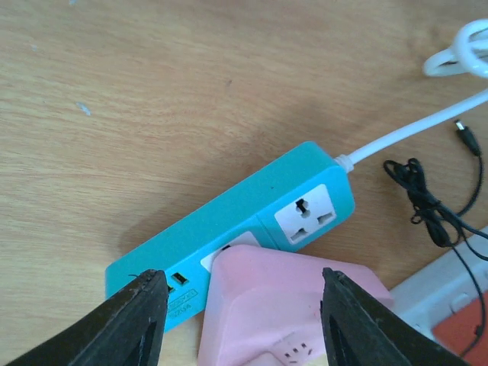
Reaching the pink power strip at <261, 320> means the fingers travel 1.0 centimeters right, 6.6 centimeters down and 4.1 centimeters forward.
Reaching the black plug means the fingers travel 16.0 centimeters right, 0.9 centimeters up and 14.0 centimeters forward.
The sideways correction needed to align the end effector with the teal power strip at <293, 200> is 2.7 centimeters right.
In the gripper's forward direction, the gap from the tips to the teal power strip at <293, 200> measures 7.5 centimeters.
